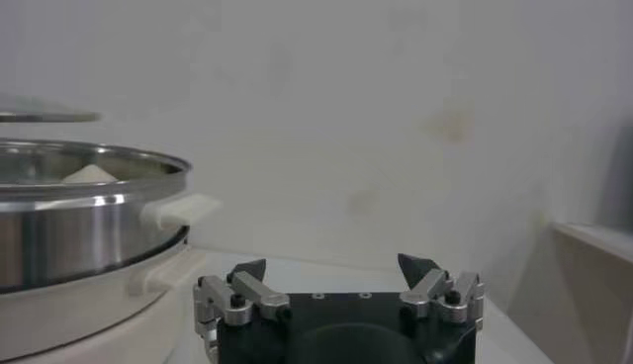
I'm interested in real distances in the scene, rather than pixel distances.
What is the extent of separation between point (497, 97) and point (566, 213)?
28.6cm

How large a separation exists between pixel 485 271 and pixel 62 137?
3.046ft

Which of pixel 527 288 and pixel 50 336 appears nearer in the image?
pixel 50 336

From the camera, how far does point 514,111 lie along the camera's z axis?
0.640 m

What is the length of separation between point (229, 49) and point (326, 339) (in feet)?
2.063

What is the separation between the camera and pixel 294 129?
0.654 meters

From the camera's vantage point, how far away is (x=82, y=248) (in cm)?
24.9

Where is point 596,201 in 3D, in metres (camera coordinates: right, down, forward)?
(0.576, 0.028, 0.668)

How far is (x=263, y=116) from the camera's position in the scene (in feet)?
2.141

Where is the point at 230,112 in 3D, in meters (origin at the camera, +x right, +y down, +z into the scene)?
(-0.177, -0.152, 0.653)

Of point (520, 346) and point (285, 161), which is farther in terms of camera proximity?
point (285, 161)

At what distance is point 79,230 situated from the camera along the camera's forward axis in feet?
0.806

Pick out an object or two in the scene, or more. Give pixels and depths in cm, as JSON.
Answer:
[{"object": "steamer", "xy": [78, 227], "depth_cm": 24.5}]

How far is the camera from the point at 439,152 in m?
0.656

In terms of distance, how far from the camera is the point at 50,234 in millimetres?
233

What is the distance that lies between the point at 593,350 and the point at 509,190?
0.425 m

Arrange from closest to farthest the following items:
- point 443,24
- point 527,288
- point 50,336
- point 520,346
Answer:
point 50,336, point 520,346, point 443,24, point 527,288

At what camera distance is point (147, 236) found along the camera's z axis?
29.4 centimetres
